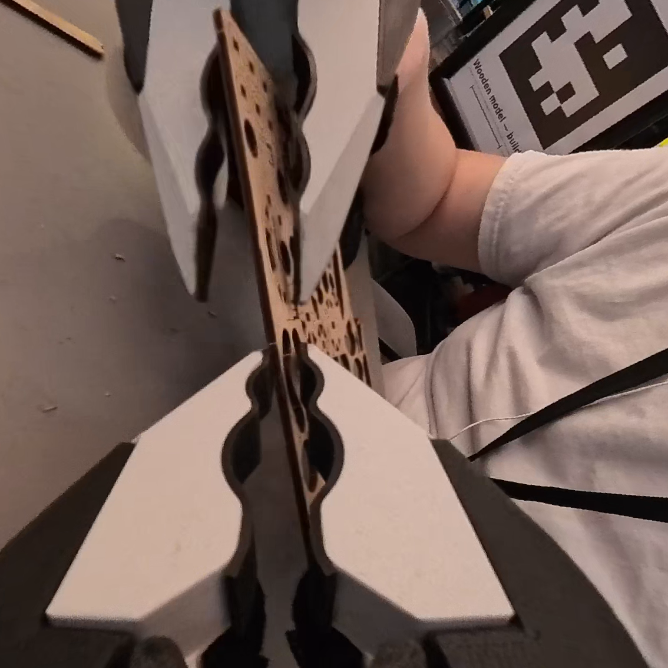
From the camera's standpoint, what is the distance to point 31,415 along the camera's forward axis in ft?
0.48

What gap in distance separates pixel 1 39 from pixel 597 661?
0.921 feet

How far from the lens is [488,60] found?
29.32 inches

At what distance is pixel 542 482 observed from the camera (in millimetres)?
325

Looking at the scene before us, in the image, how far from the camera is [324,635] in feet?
0.64

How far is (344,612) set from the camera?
6.7 cm

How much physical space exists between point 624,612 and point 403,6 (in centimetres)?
30.9

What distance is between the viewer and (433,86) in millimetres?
795

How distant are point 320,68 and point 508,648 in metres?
0.15

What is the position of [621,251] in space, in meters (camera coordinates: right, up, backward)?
(0.197, 0.052, -0.363)

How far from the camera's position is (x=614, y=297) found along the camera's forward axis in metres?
0.35

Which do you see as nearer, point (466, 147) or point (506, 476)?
point (506, 476)

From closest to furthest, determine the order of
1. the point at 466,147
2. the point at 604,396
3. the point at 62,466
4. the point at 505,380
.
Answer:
the point at 62,466, the point at 604,396, the point at 505,380, the point at 466,147

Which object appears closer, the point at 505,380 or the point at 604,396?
the point at 604,396

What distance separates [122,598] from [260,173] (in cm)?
11.6

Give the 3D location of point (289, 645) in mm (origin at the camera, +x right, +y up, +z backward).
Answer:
(-19, -133, -184)

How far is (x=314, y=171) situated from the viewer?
14.8 centimetres
